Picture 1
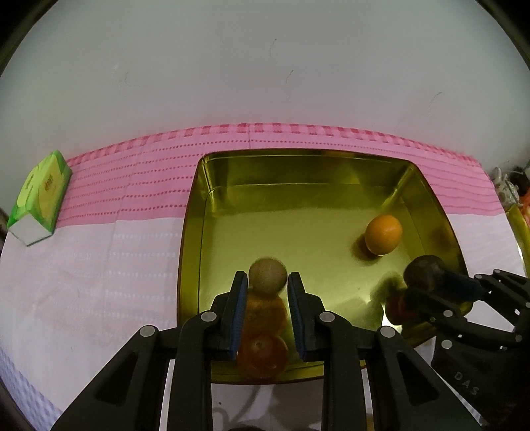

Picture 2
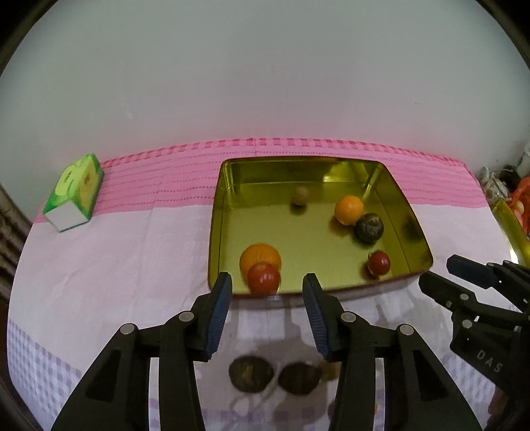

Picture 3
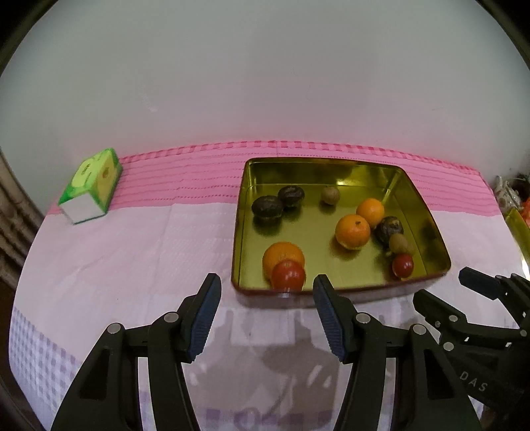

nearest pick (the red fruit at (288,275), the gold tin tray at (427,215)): the red fruit
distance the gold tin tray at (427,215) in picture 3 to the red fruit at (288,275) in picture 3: 7.7 inches
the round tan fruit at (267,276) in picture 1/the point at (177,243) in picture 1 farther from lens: the point at (177,243) in picture 1
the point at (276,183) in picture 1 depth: 8.3 inches
